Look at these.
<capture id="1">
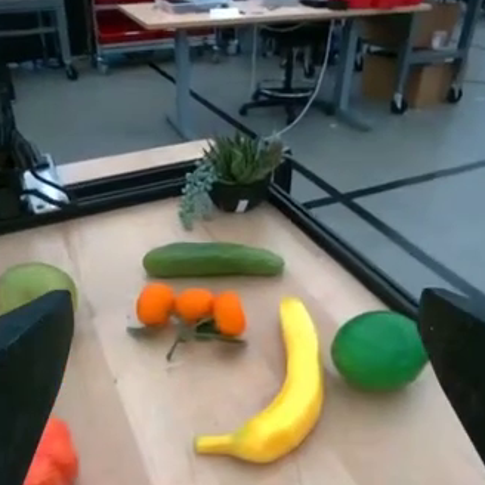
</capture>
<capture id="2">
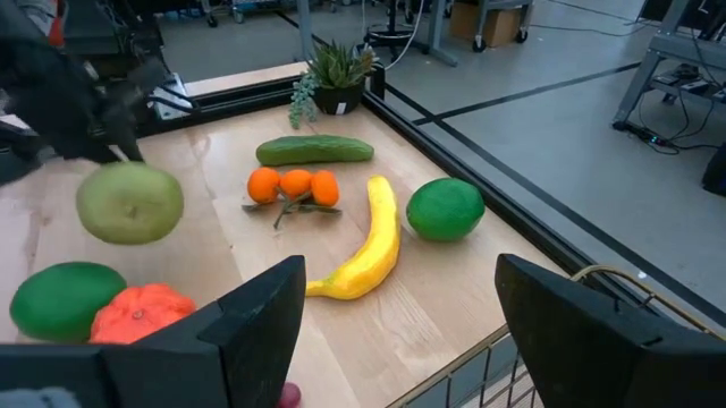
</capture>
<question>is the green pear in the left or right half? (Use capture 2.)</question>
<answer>left</answer>
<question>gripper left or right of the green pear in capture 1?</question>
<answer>right</answer>
